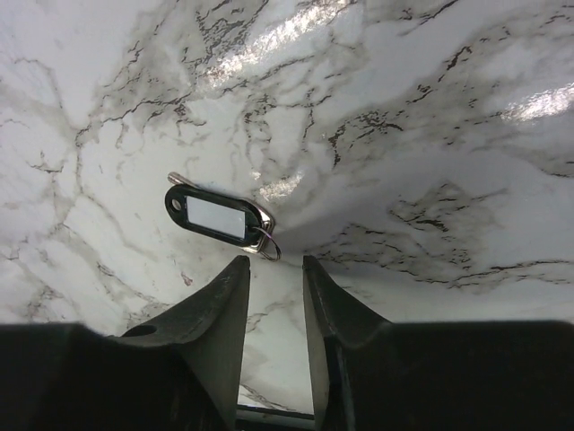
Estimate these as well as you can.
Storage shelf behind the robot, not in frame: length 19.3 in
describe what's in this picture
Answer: A black-framed key tag with a white label and a metal ring lies on a glossy white marble-patterned surface, just ahead of two dark gripper fingers.
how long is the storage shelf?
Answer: 19.3 in
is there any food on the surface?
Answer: No, there's no food in view.
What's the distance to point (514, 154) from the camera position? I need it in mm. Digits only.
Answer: 100
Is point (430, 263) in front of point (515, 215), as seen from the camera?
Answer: no
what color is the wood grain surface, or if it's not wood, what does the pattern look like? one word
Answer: Marble
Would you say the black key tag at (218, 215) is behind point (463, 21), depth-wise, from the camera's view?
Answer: yes
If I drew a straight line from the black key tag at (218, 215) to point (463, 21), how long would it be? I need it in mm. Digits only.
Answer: 111
